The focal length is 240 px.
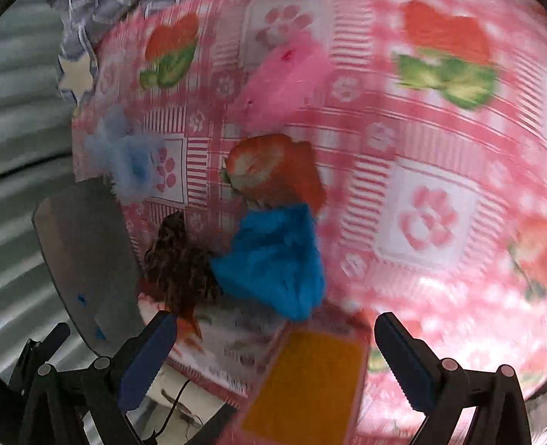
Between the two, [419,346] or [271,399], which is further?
[271,399]

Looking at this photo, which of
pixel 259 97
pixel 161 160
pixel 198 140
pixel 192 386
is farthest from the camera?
pixel 192 386

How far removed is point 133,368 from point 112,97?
0.322 meters

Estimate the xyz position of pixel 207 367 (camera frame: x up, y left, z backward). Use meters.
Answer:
(-0.141, 0.066, -0.196)

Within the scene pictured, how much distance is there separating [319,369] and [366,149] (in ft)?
0.539

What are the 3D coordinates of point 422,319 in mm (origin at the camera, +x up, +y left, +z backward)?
(-80, -129, -162)

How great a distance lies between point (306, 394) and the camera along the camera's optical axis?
132 mm

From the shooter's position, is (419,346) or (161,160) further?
(161,160)

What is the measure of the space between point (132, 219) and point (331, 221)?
253mm

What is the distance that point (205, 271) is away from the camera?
19.2cm

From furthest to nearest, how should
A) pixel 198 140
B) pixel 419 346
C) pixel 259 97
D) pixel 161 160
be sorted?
pixel 161 160 → pixel 198 140 → pixel 259 97 → pixel 419 346

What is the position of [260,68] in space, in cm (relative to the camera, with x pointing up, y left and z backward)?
(9.3, 0.8, -12.1)

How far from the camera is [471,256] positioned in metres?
0.132

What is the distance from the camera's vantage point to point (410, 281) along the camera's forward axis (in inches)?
6.28

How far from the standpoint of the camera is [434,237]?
14.3 cm

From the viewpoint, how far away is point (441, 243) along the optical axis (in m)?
0.142

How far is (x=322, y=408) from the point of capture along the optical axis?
4.73 inches

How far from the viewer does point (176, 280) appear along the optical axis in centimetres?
19.1

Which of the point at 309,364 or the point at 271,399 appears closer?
the point at 271,399

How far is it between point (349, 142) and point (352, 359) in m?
0.167

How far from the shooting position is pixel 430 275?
0.151 meters

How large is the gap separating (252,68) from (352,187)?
0.397 feet

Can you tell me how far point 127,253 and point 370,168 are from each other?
0.294m
